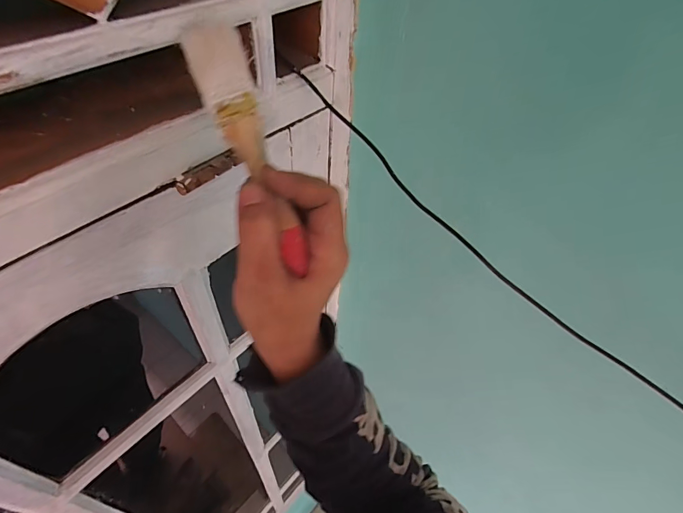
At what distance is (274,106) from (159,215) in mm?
138

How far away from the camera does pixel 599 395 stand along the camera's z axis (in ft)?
1.605

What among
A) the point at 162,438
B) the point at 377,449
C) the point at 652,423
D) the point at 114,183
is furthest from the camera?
the point at 162,438

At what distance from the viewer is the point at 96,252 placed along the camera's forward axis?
28.4cm

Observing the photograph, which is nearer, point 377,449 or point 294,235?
point 294,235

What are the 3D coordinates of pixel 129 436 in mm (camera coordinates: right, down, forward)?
(-238, 202, 430)

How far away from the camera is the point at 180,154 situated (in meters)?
0.298

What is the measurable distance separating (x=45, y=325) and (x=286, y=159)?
246 millimetres

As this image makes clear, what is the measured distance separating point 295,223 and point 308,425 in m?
0.152

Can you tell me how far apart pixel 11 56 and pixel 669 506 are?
2.487 feet

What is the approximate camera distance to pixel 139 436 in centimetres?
43.7

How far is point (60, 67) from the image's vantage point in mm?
214

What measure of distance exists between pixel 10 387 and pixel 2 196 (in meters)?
0.585

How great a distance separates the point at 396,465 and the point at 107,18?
0.369 meters

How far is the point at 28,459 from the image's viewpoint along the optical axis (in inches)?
25.33

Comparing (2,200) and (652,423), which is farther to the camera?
(652,423)

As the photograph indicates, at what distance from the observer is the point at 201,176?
30.6 centimetres

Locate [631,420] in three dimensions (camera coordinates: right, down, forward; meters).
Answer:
(0.347, 0.196, 0.458)

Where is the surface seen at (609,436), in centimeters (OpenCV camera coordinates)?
(35.2, 23.5, 50.2)

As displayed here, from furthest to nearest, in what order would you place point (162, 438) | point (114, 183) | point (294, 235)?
point (162, 438) → point (114, 183) → point (294, 235)

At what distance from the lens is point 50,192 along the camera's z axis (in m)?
0.242

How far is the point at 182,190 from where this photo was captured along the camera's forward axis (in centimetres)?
29.9
